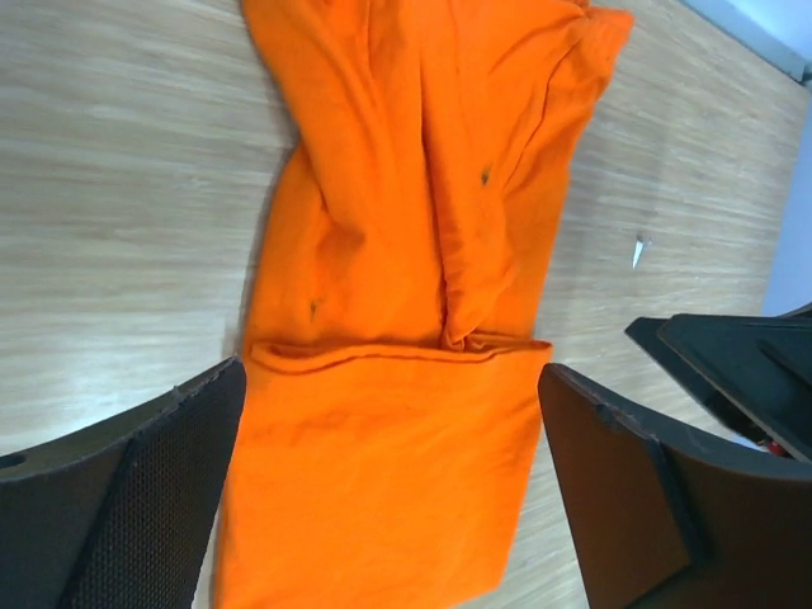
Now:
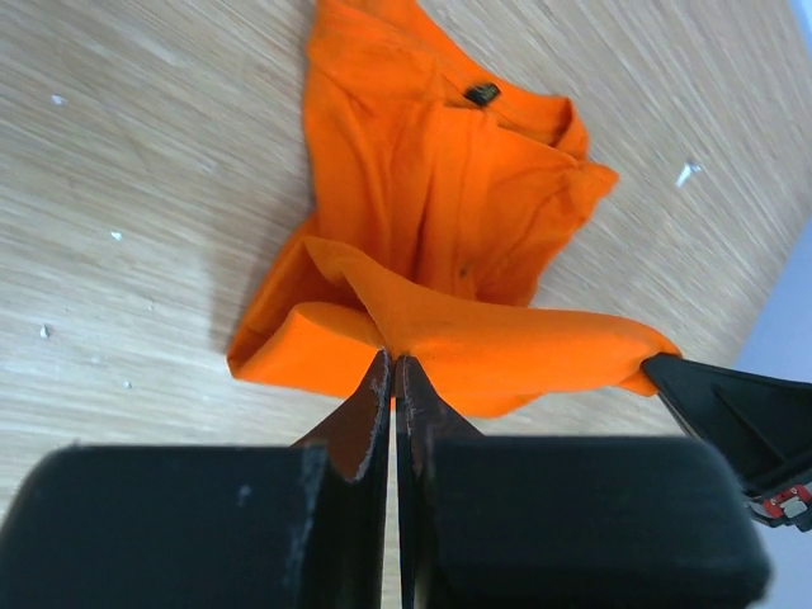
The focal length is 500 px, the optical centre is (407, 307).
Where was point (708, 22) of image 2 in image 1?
[612, 103]
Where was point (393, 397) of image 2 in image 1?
on the gripper
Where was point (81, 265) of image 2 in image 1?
out of view
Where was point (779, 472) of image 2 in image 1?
out of view
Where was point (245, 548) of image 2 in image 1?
on the gripper
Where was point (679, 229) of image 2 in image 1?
[649, 299]
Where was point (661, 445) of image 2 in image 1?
on the gripper
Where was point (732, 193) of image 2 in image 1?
[697, 226]
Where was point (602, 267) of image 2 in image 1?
hidden
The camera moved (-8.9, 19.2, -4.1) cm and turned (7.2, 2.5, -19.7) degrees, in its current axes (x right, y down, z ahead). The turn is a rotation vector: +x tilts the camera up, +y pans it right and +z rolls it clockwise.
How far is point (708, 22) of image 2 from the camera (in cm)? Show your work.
In image 1: (612, 103)
Lens distortion: small
Corrected for the turn = (612, 103) rotated by (-7.2, -2.5, 19.7) degrees = (624, 247)
Disparity in y = 247 - 22 = 225 px
Pixels from centre = 247 - 307 = -60 px
Depth = (focal length * move down - pixels from centre * move ahead) / disparity = (500 * 19.2 - (-60) * (-4.1)) / 225 = (9600 - 246) / 225 = 9354 / 225 = 41.6 cm
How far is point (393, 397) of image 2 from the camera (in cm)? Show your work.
In image 1: it moves with the camera, so can't triangulate
Estimated depth: about 11.5 cm
